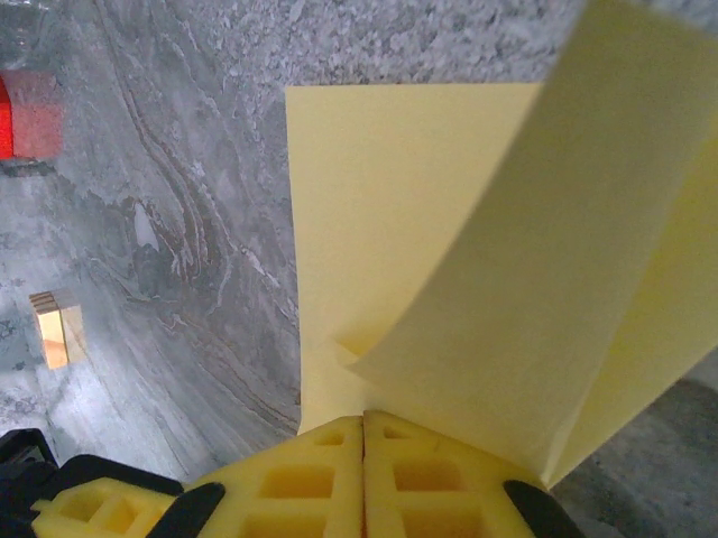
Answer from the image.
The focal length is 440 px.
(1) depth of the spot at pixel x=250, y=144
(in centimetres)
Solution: 10.2
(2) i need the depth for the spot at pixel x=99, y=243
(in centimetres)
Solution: 21.5
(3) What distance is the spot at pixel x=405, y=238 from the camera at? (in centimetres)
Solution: 7.6
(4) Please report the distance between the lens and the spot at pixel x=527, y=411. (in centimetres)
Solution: 6.7
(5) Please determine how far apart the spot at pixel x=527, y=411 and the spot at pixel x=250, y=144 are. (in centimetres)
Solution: 8.1
